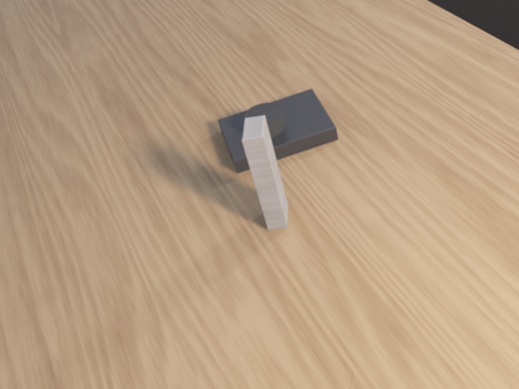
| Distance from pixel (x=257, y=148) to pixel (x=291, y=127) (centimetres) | 10.5 |
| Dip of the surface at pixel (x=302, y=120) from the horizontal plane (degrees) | 0 |
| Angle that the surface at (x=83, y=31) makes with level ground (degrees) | 0 |
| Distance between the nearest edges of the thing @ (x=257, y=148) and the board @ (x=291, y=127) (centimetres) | 4.5 |
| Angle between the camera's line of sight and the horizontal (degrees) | 41 |
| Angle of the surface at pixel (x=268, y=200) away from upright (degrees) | 0 |
